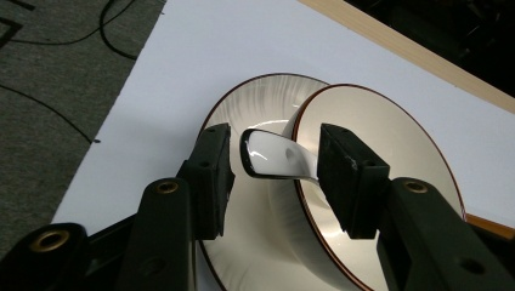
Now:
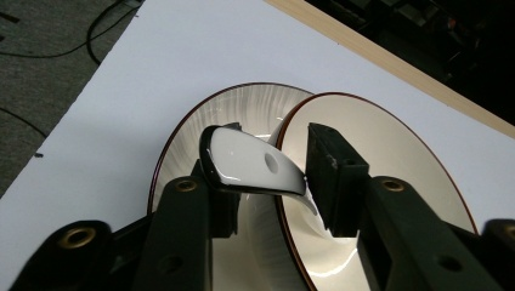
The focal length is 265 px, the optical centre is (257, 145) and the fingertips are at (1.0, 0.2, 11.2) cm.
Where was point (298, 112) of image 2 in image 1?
[310, 103]
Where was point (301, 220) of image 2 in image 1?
[315, 195]
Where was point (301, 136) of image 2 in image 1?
[314, 125]
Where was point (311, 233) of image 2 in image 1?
[322, 206]
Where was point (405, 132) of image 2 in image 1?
[410, 124]
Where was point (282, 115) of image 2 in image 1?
[295, 102]
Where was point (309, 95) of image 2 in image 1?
[320, 84]
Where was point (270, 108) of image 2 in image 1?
[284, 96]
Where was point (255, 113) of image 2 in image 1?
[271, 101]
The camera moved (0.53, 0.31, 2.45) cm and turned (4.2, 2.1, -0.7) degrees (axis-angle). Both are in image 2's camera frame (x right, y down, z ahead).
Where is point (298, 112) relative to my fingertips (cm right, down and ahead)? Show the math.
Same point in image 1: (310, 103)
Lens distortion: small, but the parallax is too slight for a reliable depth
Depth by eye ~ 11.3 cm
Right of the camera = (x - centre x) * depth / focal length = (298 - 257) * 11.3 / 265 = 1.7 cm
Down from the camera = (y - centre y) * depth / focal length = (112 - 145) * 11.3 / 265 = -1.4 cm
Offset = (right, down, depth) - fingertips = (1.7, -1.4, 11.3) - (1.0, 0.2, 11.2) = (0.7, -1.6, 0.1) cm
Between the fingers? maybe
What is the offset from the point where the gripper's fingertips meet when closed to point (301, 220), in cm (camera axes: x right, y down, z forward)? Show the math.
Same point in image 1: (315, 195)
Lens distortion: small
Corrected for the turn = (315, 195) rotated by (-4.2, -2.1, 0.7) degrees = (305, 216)
Shift in x = 305 - 301 = 4 px, too small to triangulate
Depth by eye ~ 16.4 cm
Right of the camera = (x - centre x) * depth / focal length = (301 - 257) * 16.4 / 265 = 2.7 cm
Down from the camera = (y - centre y) * depth / focal length = (220 - 145) * 16.4 / 265 = 4.6 cm
Offset = (right, down, depth) - fingertips = (2.7, 4.6, 16.4) - (1.0, 0.2, 11.2) = (1.7, 4.4, 5.2) cm
Between the fingers? no
